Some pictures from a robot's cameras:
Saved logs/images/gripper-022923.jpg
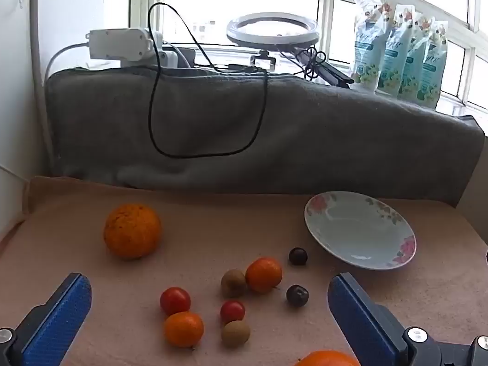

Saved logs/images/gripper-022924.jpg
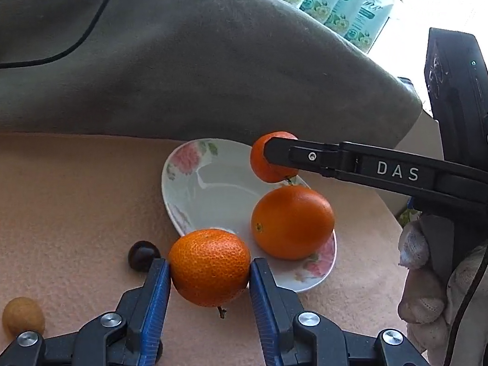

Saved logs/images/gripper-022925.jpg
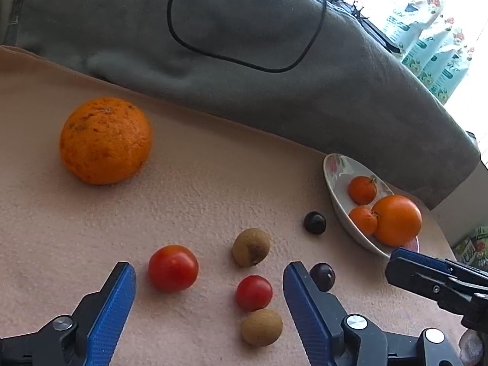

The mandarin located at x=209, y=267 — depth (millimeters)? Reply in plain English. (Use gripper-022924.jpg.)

About 106 millimeters.

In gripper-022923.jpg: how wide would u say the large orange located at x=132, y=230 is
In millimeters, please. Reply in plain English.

72 millimeters, roughly.

